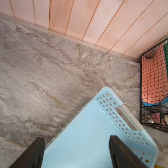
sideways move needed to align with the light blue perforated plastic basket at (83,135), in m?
0.018 m right
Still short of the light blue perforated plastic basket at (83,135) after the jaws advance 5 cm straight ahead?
Yes
